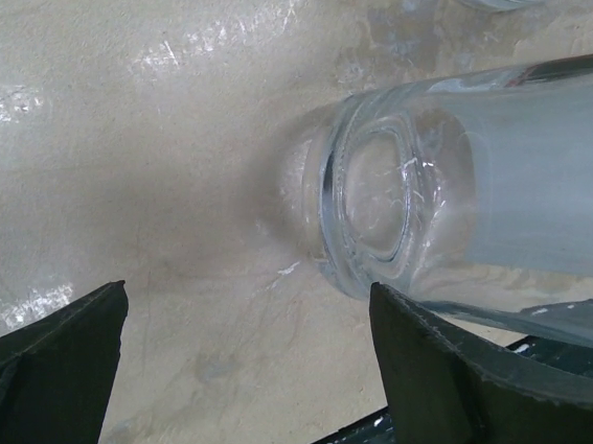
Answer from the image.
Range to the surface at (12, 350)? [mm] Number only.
86
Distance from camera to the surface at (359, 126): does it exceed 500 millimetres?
No
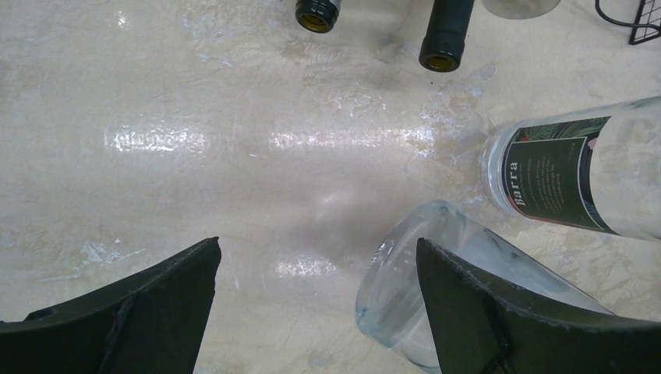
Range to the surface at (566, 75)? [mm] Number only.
335
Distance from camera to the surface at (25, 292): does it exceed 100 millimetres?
Yes
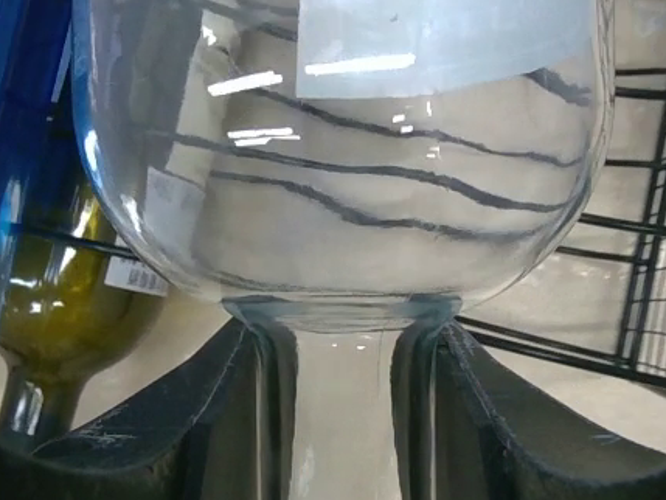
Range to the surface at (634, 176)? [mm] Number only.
299
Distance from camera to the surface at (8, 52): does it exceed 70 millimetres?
Yes
